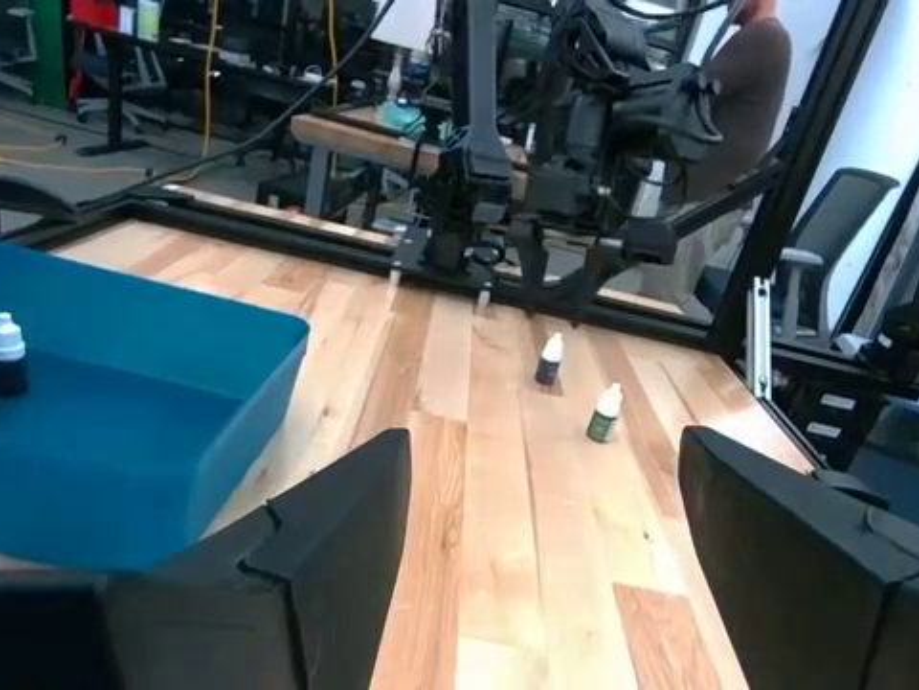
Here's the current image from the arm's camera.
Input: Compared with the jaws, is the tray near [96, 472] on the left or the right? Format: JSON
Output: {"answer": "left"}
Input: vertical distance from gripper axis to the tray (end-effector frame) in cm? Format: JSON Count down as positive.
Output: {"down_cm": 7.4}
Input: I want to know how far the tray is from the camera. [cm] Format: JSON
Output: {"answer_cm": 24.5}
